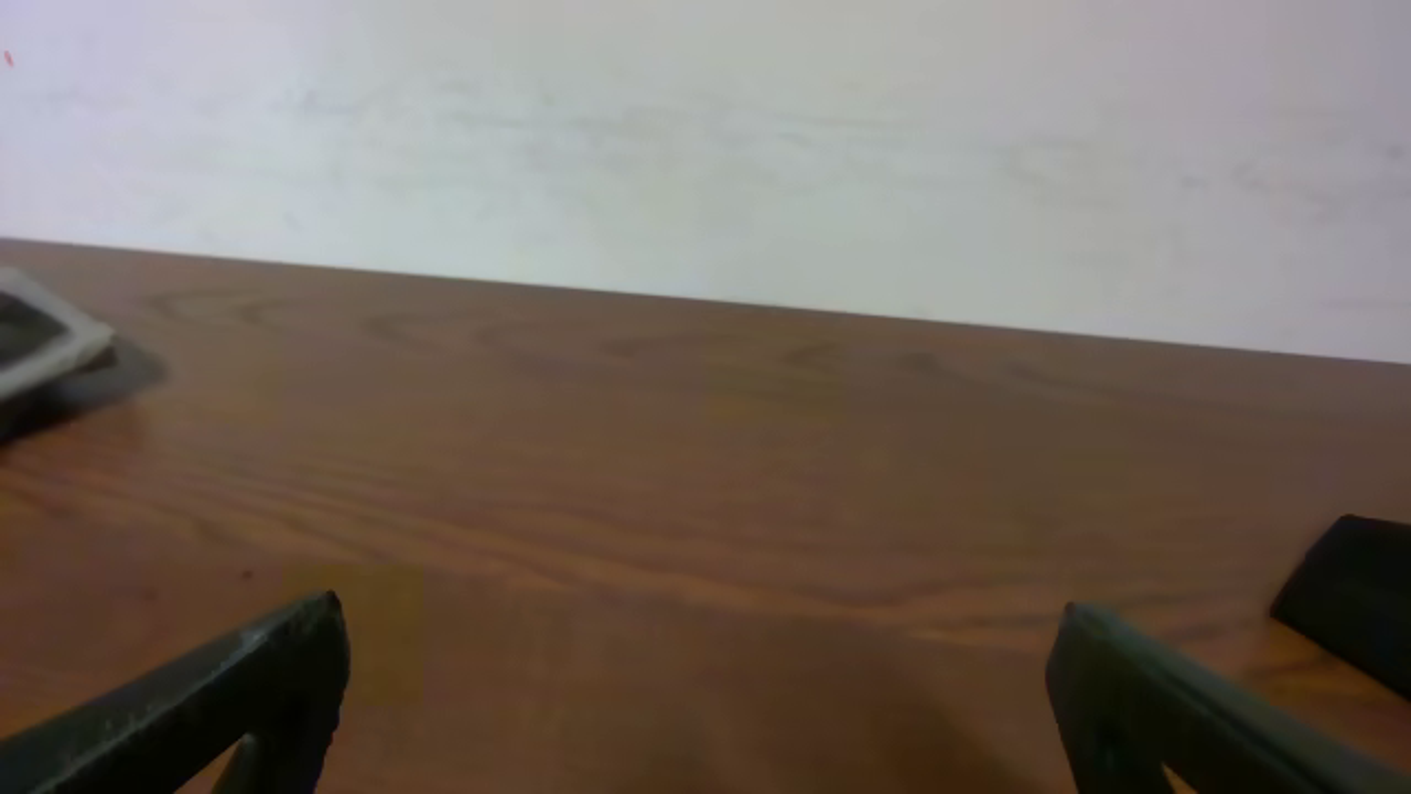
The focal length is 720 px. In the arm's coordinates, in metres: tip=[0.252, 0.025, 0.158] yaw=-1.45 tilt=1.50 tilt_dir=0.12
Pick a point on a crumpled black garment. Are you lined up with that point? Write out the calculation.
Crumpled black garment: at (1356, 585)
Where the gripper would land, going straight down: below the picture
Gap right in the picture: about 0.279 m
Gap up in the picture: about 0.162 m
Picture right, in the arm's axes = (cos(yaw), sin(yaw)) = (cos(-1.45), sin(-1.45)) = (0.121, -0.993)
Picture up, in the arm's axes = (-sin(yaw), cos(yaw)) = (0.993, 0.121)
Move = gap right * picture right + gap up * picture up = 0.279 * (0.121, -0.993) + 0.162 * (0.993, 0.121) = (0.195, -0.257) m
Goal = tip + move = (0.252, 0.025) + (0.195, -0.257) = (0.447, -0.232) m
Length of the move = sqrt(0.195^2 + (-0.257)^2) = 0.323 m
Lined up (within 0.02 m)? 0.323 >= 0.02, so no
